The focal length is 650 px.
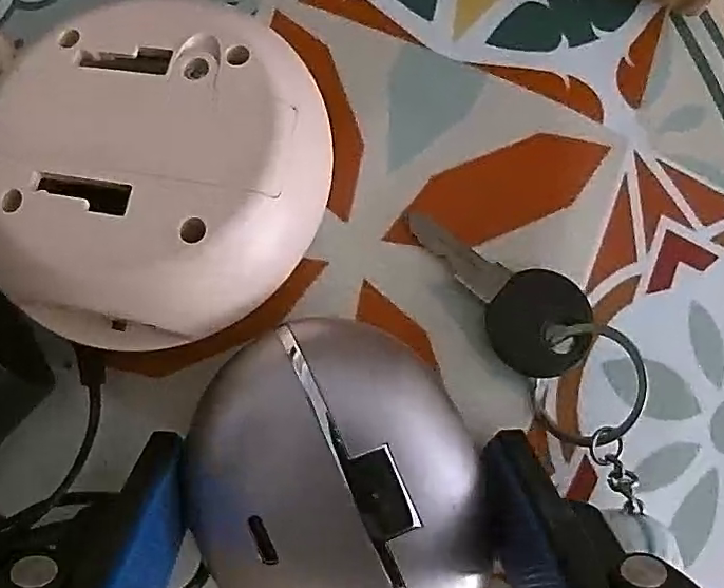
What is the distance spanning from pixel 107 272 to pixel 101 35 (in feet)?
0.152

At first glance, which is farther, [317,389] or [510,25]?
[510,25]

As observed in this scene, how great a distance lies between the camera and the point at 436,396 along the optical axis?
106mm

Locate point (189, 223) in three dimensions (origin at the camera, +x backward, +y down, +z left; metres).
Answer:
(-0.103, -0.011, 0.028)

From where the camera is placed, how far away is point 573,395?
0.129 metres

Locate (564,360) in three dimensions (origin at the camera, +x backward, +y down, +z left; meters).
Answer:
(-0.124, 0.013, -0.040)

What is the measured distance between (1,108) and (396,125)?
0.082 meters

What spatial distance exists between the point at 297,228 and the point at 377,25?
0.063 meters

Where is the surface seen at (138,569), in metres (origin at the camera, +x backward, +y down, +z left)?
(-0.083, 0.040, 0.032)

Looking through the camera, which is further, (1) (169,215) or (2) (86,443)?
(2) (86,443)

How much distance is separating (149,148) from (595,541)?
0.306ft

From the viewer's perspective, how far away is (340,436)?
0.324 feet

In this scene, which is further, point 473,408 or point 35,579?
point 473,408

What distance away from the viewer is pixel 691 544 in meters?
0.123

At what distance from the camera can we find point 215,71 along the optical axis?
108 millimetres

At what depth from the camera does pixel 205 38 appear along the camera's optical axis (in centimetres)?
11.0

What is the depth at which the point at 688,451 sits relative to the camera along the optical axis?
126 mm

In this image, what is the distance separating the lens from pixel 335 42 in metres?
0.143

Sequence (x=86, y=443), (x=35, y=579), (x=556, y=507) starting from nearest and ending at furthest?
(x=35, y=579) < (x=556, y=507) < (x=86, y=443)

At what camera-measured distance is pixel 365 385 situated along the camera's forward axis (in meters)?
0.102

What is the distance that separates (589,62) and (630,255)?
0.047m

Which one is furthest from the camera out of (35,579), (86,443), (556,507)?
(86,443)

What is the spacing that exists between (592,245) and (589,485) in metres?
0.051
